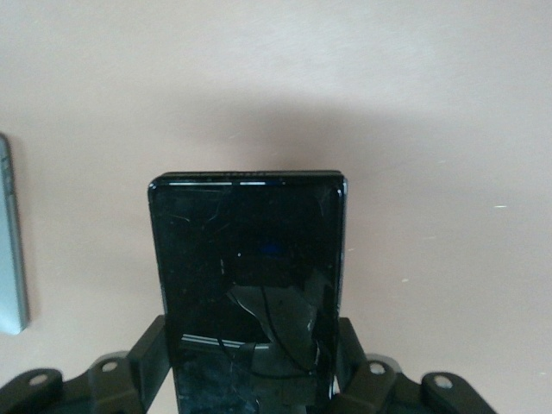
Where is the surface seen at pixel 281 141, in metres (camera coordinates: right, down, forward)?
(0.003, -0.051, 0.259)

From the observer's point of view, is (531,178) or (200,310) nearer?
(200,310)

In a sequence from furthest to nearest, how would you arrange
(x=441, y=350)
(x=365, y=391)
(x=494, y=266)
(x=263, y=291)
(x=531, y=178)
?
(x=441, y=350), (x=494, y=266), (x=531, y=178), (x=263, y=291), (x=365, y=391)

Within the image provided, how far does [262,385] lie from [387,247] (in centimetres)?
17.7

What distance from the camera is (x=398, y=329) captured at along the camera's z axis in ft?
0.999

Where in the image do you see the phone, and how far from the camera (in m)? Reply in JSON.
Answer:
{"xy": [250, 268], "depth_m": 0.122}

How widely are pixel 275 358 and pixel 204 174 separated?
3.04 inches

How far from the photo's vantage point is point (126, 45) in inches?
9.71

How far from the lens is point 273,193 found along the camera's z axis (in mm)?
113

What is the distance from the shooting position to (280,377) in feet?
0.442

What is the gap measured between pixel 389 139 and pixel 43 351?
415mm

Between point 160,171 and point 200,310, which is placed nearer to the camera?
point 200,310

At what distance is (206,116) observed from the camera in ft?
0.846

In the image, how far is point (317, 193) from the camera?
11.2 cm

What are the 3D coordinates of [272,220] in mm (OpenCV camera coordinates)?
(-2, 4, 116)

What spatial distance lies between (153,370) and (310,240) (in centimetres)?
8.1

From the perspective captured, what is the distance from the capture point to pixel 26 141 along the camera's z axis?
11.06 inches

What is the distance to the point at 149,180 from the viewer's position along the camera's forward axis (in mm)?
281
